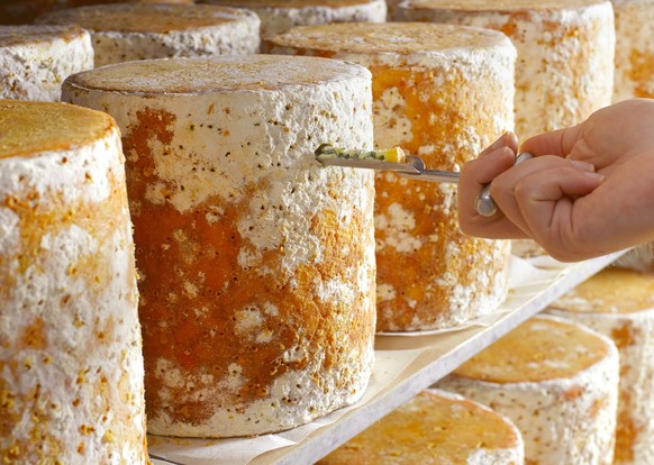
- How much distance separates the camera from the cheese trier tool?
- About 46.7 in.
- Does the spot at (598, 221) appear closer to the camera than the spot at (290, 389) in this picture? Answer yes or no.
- yes
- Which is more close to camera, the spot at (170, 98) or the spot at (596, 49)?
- It's the spot at (170, 98).
